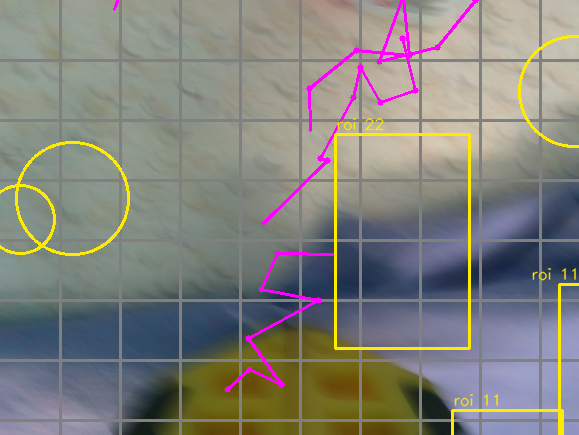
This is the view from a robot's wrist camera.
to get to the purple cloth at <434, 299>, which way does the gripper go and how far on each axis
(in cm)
Roughly 3.9 centimetres right, 0.7 centimetres up and 1.1 centimetres forward.
